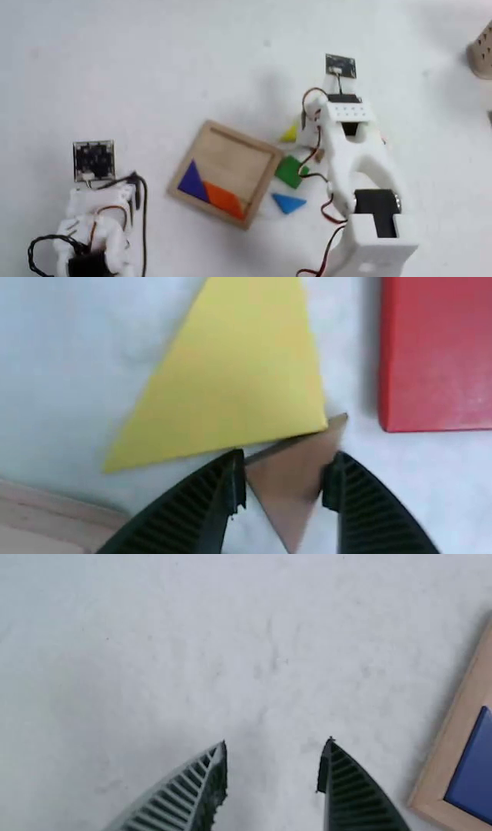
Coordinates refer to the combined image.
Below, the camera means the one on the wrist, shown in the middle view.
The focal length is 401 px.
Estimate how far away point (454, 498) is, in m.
0.124
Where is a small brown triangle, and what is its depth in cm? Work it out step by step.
Position in the image: (289, 487)
Edges: (249, 457), (320, 486)
Apparent size = √((320 - 249)² + (486 - 457)²) = 77 px
Physical size ≈ 2.3 cm
Depth = focal length × physical size / apparent size = 401 × 2.3 / 77 = 12.0 cm
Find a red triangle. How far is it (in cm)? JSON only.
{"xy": [450, 332], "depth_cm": 10.4}
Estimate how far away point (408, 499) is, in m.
0.125
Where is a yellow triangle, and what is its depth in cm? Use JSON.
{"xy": [239, 359], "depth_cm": 11.4}
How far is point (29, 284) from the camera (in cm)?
11.6
